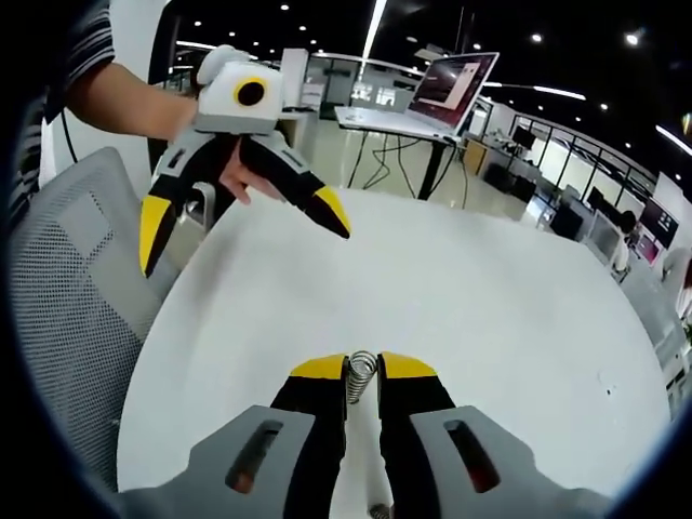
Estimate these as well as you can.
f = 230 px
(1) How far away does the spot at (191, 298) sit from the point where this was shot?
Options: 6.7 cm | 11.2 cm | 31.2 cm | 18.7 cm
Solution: 18.7 cm
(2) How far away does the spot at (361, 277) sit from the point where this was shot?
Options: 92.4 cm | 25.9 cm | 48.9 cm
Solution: 25.9 cm
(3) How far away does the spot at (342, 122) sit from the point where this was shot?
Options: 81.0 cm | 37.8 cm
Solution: 37.8 cm
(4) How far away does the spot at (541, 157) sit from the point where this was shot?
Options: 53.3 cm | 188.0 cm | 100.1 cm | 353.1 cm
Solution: 353.1 cm
